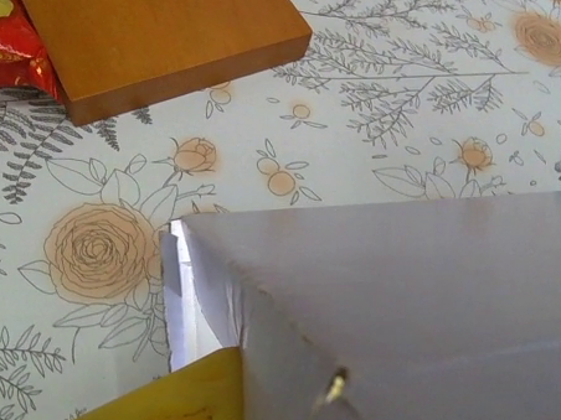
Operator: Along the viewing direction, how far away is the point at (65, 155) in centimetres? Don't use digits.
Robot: nineteen centimetres
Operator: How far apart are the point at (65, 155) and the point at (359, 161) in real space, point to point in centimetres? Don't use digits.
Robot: thirteen centimetres
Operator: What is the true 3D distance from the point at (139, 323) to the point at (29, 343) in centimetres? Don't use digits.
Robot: four centimetres
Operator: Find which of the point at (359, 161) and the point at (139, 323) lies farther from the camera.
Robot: the point at (359, 161)
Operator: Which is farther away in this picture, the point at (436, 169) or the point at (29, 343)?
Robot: the point at (436, 169)
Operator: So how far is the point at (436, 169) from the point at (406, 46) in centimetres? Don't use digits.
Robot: eight centimetres
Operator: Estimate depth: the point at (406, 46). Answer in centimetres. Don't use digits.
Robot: twenty-seven centimetres
